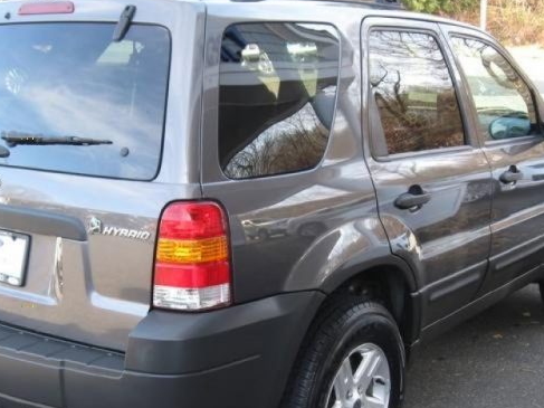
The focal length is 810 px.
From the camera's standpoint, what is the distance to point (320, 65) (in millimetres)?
3077

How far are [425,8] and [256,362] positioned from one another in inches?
1597

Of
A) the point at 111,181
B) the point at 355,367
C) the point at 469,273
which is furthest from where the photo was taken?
the point at 469,273

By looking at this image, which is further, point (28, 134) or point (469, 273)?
point (469, 273)

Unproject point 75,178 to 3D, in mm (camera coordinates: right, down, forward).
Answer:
(-649, -85, 2649)

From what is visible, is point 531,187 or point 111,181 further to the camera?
point 531,187

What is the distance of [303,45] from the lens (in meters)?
3.02

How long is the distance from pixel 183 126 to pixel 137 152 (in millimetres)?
181

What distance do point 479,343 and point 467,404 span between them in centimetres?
90

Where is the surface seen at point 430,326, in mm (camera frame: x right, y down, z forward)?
(720, 559, 3659)

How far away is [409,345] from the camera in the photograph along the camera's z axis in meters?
3.56

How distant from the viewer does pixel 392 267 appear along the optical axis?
3304mm

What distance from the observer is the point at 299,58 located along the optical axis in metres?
2.99

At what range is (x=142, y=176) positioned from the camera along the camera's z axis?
8.36 ft

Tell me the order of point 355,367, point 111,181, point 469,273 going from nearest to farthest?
point 111,181, point 355,367, point 469,273

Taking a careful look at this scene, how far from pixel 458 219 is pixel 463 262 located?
8.3 inches

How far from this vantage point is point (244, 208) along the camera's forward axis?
8.55 feet

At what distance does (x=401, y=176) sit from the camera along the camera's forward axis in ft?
10.9

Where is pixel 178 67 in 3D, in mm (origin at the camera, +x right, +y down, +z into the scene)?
(-299, -432, 2580)

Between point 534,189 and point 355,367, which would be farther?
point 534,189

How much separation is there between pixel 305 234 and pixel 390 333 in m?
0.69

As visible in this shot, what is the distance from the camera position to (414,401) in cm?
400

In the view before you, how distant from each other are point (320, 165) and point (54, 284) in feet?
3.38
